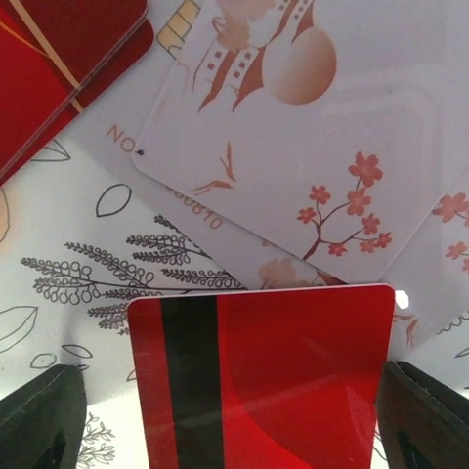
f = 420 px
To tow the pale card at <341, 97> farther from the red card at <260, 362>, which way should the robot drag it, left or right? Format: JSON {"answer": "right"}
If y counts upward from the bottom of the image, does min(y of the red card at <260, 362>, y of the pale card at <341, 97>) equal the y of the red card at <260, 362>? Format: JSON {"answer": "yes"}
Should a gripper that must stay clear of the red card at <260, 362> avoid moving right from the pale card at <341, 97>, as seen by the camera? Format: JSON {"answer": "no"}
